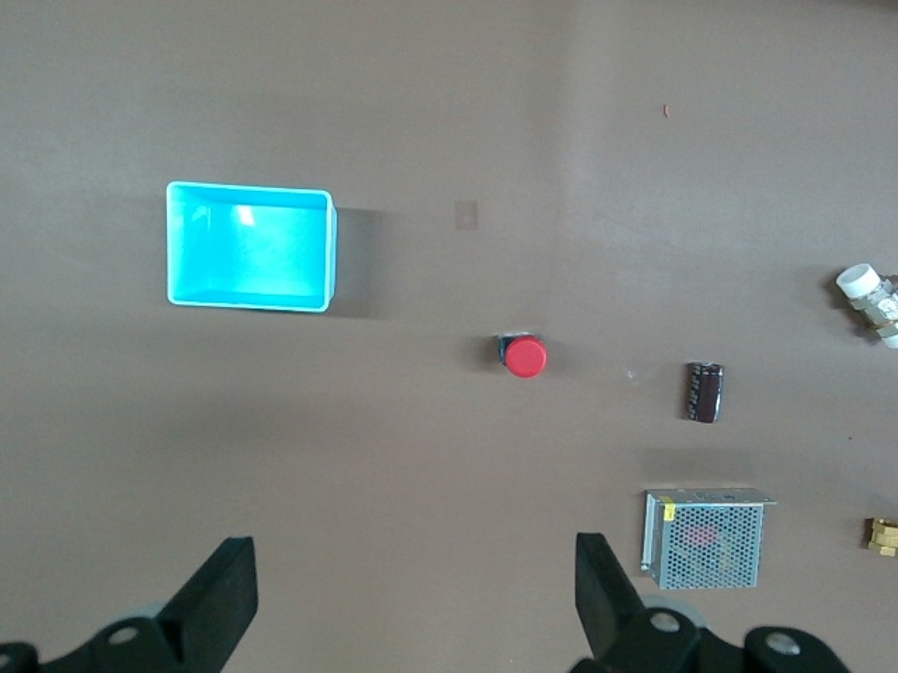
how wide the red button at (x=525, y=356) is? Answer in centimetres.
3.8 centimetres
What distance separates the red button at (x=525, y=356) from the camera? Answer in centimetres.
50.4 centimetres
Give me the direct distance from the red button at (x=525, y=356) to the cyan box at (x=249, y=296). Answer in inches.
11.0 inches
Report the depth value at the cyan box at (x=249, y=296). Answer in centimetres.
53.9 centimetres
